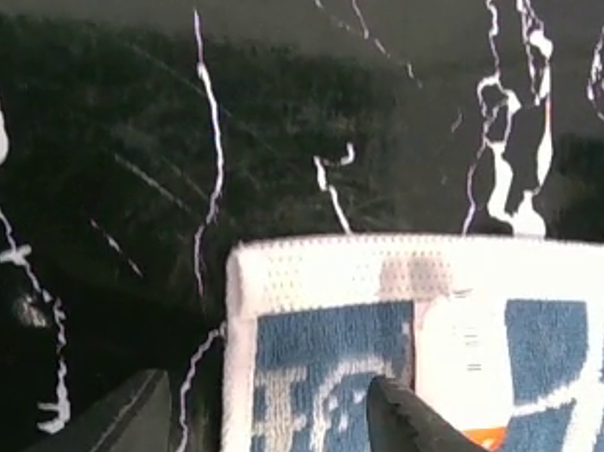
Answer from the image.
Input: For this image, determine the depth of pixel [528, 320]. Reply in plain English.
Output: The camera is 20.0 centimetres from pixel [528, 320].
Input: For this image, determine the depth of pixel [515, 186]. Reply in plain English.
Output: The camera is 19.4 centimetres from pixel [515, 186].
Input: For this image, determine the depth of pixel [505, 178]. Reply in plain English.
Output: The camera is 19.2 centimetres from pixel [505, 178].
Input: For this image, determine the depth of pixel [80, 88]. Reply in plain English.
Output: The camera is 13.9 centimetres from pixel [80, 88].
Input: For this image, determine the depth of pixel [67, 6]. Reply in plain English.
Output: The camera is 13.7 centimetres from pixel [67, 6].
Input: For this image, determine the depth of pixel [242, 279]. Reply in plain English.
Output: The camera is 15.6 centimetres from pixel [242, 279].
